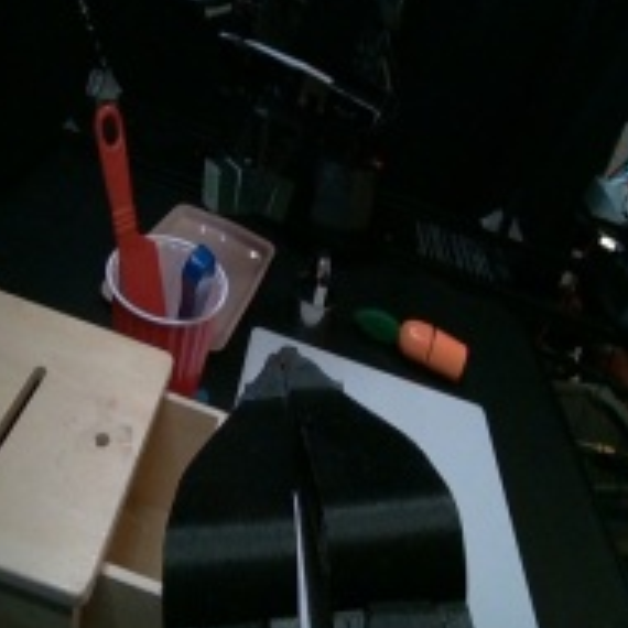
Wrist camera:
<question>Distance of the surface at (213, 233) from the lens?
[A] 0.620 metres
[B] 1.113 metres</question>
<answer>A</answer>
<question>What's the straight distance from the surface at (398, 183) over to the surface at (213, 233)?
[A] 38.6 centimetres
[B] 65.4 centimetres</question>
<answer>A</answer>
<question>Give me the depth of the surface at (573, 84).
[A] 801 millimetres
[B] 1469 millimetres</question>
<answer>A</answer>
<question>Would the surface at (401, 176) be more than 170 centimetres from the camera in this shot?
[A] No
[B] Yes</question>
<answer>A</answer>
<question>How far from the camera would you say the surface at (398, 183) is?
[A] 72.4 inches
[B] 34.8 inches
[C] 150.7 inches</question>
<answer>B</answer>
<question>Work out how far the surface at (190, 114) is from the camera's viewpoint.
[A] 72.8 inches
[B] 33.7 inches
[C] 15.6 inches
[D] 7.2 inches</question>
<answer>B</answer>
